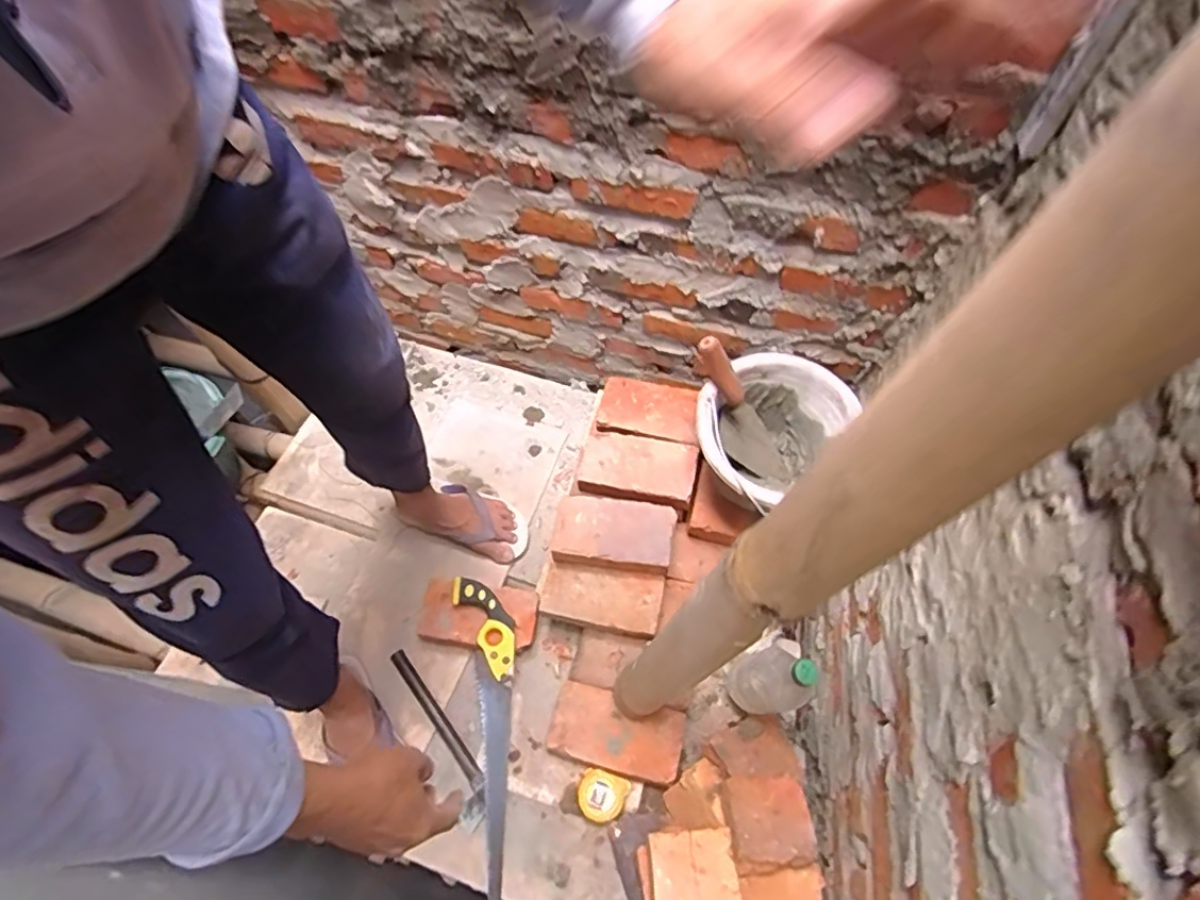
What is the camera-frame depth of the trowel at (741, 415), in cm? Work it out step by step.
Edge pixels: (699, 341), (782, 488)
True span across the line of sight ~ 26.6 cm
Apparent span = sqrt((782 - 699)**2 + (488 - 341)**2) = 169 px
Focal length ~ 600 px
Depth = focal length * true span / apparent span = 600 * 26.6 / 169 = 94.4 cm
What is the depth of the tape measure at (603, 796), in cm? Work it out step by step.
Edge pixels: (610, 773), (590, 822)
True span across the line of sight ~ 7.6 cm
Apparent span = sqrt((610 - 590)**2 + (822 - 773)**2) = 53 px
Depth = focal length * true span / apparent span = 600 * 7.6 / 53 = 86.0 cm
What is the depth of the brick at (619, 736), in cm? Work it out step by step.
Edge pixels: (553, 714), (681, 752)
True span across the line of sight ~ 20.0 cm
Apparent span = sqrt((681 - 553)**2 + (752 - 714)**2) = 134 px
Depth = focal length * true span / apparent span = 600 * 20.0 / 134 = 89.6 cm
